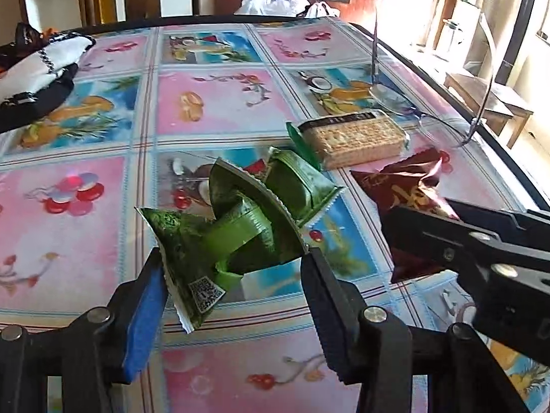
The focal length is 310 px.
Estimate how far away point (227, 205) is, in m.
0.117
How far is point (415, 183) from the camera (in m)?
0.127
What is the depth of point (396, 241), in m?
0.120
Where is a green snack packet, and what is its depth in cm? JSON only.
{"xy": [301, 187], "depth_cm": 17.9}
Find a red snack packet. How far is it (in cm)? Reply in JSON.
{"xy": [407, 181], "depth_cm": 12.9}
